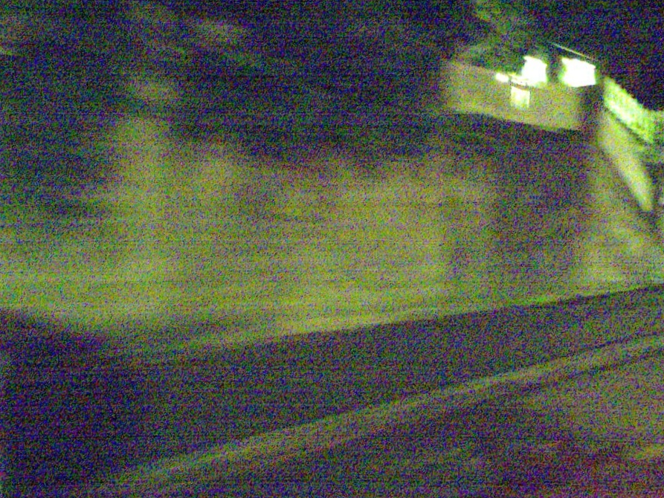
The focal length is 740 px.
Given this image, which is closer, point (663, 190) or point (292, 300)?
point (292, 300)

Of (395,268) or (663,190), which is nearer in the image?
(395,268)

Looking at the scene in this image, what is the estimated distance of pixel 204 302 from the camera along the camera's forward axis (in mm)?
6788

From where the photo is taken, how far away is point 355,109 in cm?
765

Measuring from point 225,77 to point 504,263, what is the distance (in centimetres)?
495

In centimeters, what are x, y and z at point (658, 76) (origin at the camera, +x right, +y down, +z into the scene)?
(1197, -617, 2789)

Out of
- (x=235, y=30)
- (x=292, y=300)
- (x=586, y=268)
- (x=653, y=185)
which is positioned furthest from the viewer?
(x=653, y=185)

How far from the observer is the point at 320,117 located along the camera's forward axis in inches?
290

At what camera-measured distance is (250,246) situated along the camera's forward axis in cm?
717

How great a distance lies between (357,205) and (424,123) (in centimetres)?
122

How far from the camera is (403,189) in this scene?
874 centimetres

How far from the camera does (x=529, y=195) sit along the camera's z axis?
10561 mm

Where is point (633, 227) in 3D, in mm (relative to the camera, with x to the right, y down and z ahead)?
(4974, -353, 12677)

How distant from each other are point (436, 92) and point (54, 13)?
4.87 m

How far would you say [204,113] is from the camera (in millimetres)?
6584

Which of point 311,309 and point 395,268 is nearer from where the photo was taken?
point 311,309

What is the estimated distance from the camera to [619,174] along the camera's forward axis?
12442 millimetres

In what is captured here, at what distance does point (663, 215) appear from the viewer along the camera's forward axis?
13618 millimetres

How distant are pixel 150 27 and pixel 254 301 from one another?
8.74 feet

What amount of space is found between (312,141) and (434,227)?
2211mm

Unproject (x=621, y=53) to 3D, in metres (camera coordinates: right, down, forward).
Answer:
(7.74, -5.05, 20.16)

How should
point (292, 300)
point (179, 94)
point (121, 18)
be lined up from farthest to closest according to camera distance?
point (292, 300) > point (179, 94) > point (121, 18)

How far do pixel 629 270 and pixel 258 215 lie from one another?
25.8ft
